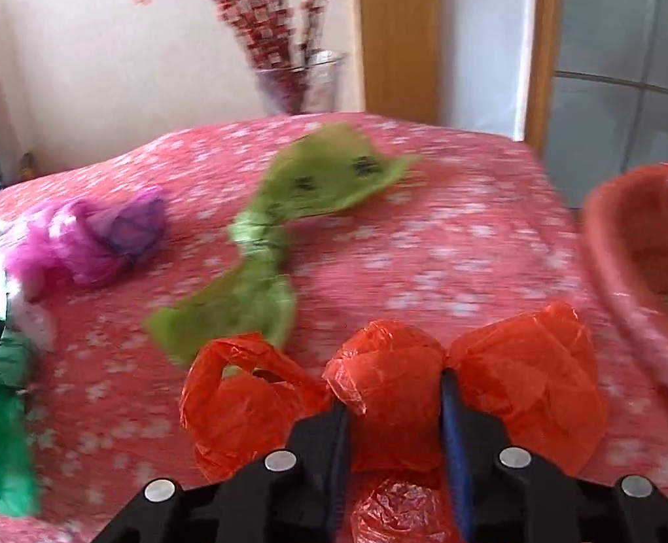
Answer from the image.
Operator: quick q: pixel (181, 369) farther from cam than the orange bag at (386, 381)?
A) No B) Yes
Robot: B) Yes
Operator: quick q: pixel (424, 133) farther from cam than pixel (530, 479)?
A) No B) Yes
Robot: B) Yes
Operator: quick q: pixel (625, 61) farther from cam than pixel (161, 404)?
A) Yes B) No
Robot: A) Yes
